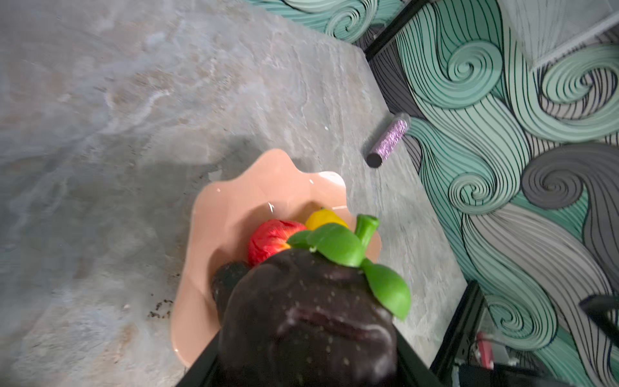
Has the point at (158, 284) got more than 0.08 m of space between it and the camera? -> Yes.
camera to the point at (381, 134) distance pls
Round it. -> 0.56 m.
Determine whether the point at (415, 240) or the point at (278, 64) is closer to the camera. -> The point at (278, 64).
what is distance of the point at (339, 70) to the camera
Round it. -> 0.54 m.
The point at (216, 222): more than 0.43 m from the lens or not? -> No.
